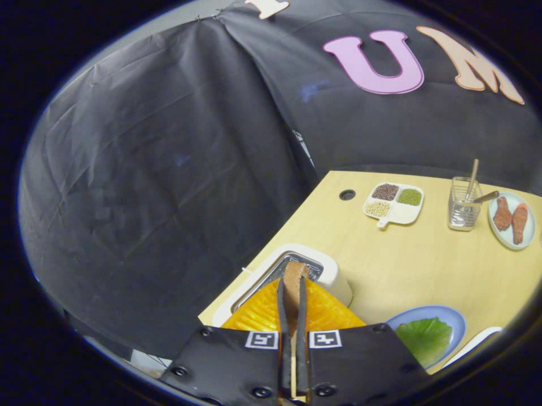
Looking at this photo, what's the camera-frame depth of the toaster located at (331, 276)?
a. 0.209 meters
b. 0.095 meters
a. 0.209 meters

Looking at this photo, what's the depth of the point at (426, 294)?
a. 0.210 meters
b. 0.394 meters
a. 0.210 meters

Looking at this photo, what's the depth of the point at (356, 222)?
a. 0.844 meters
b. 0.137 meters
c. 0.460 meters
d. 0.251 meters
c. 0.460 meters

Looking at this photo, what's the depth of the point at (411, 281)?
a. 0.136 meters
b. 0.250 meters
b. 0.250 meters

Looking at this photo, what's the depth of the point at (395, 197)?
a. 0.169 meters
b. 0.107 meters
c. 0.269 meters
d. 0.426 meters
d. 0.426 meters

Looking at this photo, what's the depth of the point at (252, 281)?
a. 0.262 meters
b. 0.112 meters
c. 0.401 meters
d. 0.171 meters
a. 0.262 meters

